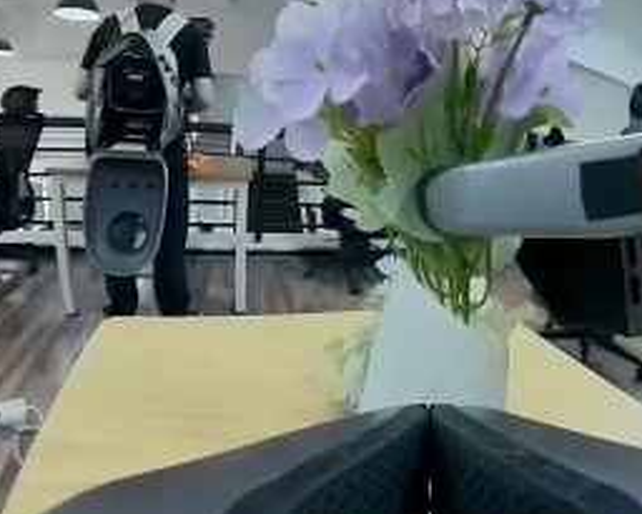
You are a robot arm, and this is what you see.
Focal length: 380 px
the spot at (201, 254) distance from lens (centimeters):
309.6
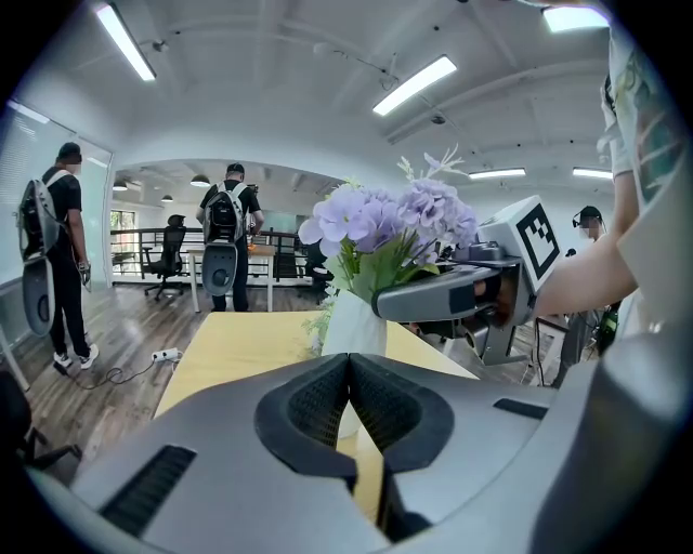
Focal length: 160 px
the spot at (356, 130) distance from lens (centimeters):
302.3
